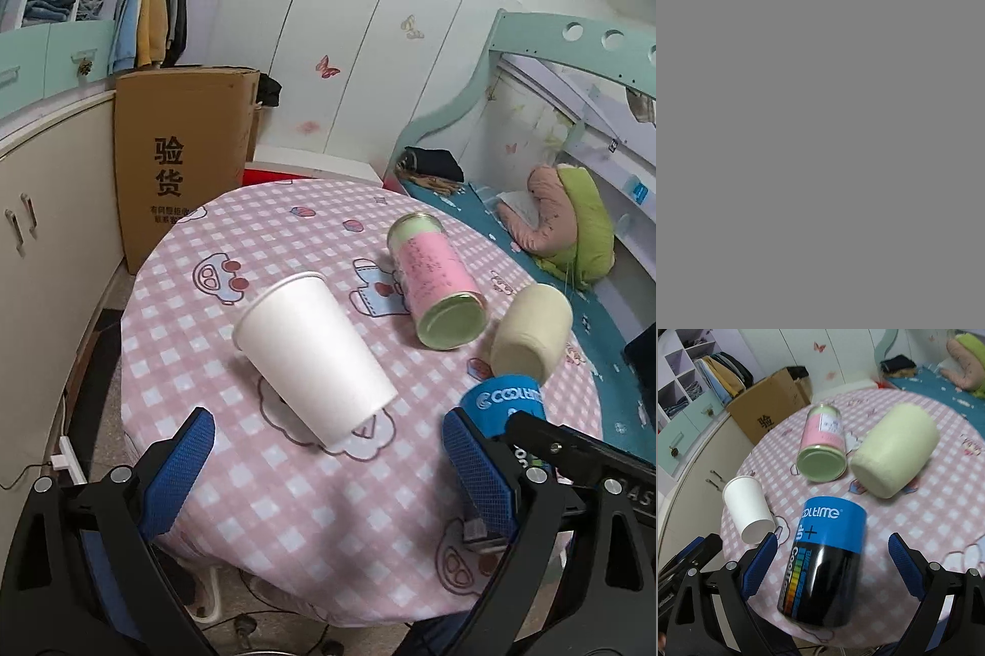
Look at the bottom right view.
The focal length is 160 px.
Input: Give me the range from the camera to the green lid at column 823, row 447. (in mm)
Output: Somewhere near 180 mm.
Input: Quick one: the blue-and-black Cooltime can at column 825, row 565 or the cream cylinder cup at column 895, row 450, which is farther out from the camera?
Output: That's the cream cylinder cup.
Input: From this vantage point, how far off is the surface at column 896, row 521 in mm?
Output: Roughly 156 mm from the viewpoint.
Input: what is distance between the cream cylinder cup at column 895, row 450 and the green lid at column 823, row 447
(in mm)
Output: I'd say 85 mm.
Input: Quick one: depth of the surface at column 889, row 577 in mm?
Output: The surface at column 889, row 577 sits about 126 mm away.
